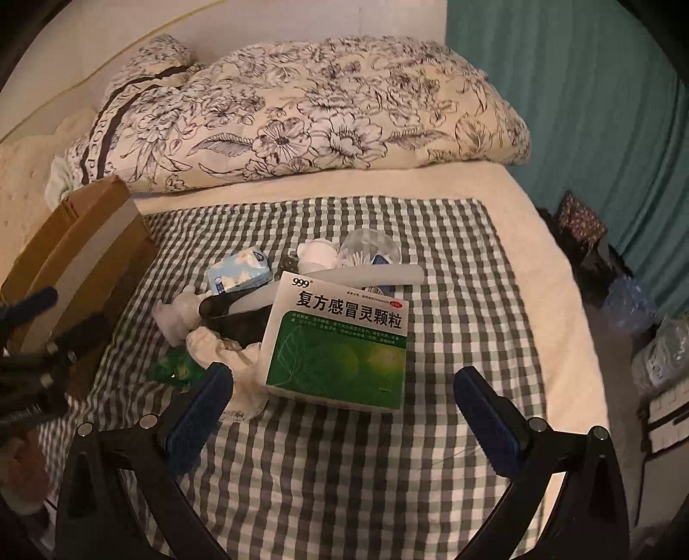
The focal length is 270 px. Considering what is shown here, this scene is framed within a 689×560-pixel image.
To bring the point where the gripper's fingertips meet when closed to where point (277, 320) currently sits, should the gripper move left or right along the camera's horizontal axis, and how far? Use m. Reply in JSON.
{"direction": "left", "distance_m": 0.042}

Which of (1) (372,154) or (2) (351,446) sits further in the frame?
(1) (372,154)

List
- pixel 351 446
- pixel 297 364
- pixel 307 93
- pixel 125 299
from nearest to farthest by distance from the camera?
pixel 297 364 < pixel 351 446 < pixel 125 299 < pixel 307 93

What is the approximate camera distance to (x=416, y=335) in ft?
0.815

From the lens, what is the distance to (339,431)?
7.81 inches

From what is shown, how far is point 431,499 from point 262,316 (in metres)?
0.226

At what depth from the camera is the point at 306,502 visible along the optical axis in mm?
161

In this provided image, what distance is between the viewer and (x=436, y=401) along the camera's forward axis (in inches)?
8.20

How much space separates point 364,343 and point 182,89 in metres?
0.669

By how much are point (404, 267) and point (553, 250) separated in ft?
0.917

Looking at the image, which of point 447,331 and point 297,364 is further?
point 447,331

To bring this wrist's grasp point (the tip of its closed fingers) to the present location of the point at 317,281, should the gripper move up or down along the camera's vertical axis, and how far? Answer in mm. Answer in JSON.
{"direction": "up", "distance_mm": 42}

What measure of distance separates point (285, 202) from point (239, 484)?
36.9cm

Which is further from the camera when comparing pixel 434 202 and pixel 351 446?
pixel 434 202

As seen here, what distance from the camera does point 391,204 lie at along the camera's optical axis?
1.184 feet

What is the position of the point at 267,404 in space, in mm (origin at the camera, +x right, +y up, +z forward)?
(-68, -101, 213)

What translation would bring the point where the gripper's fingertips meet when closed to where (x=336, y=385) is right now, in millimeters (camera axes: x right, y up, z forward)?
(-6, -19, 18)

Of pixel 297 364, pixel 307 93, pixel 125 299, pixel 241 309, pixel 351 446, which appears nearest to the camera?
pixel 297 364

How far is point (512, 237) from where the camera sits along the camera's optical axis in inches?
12.74

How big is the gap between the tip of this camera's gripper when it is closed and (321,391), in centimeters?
2.9

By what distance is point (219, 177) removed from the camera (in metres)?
0.428

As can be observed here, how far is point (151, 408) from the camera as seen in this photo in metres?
0.197

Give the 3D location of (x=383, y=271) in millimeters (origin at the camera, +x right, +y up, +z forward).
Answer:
(33, 15, 222)

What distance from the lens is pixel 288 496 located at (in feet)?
0.538

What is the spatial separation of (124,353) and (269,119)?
0.435 m

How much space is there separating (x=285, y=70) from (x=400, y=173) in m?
0.395

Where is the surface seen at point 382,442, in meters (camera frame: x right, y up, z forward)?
(0.031, -0.124, 0.190)
